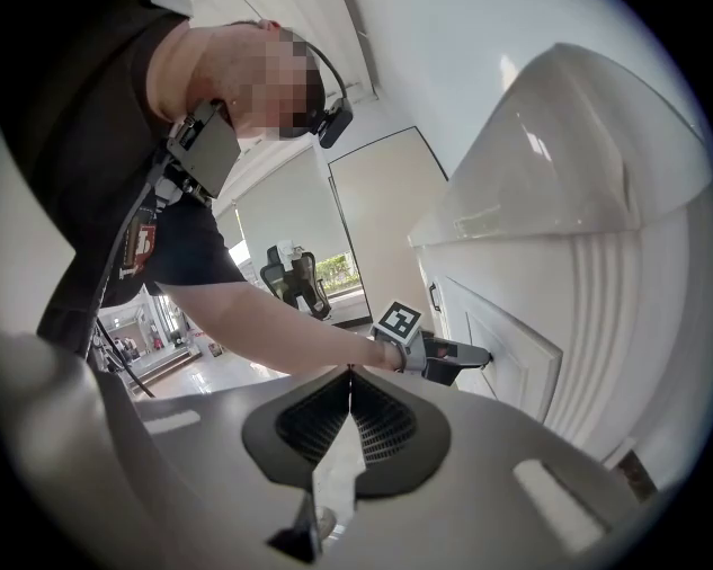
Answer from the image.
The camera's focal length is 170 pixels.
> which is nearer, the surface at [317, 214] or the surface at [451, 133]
The surface at [451, 133].
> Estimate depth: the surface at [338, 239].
2.28 m.
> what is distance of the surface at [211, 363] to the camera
2.64 m.
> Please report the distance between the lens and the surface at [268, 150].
1.91 m.
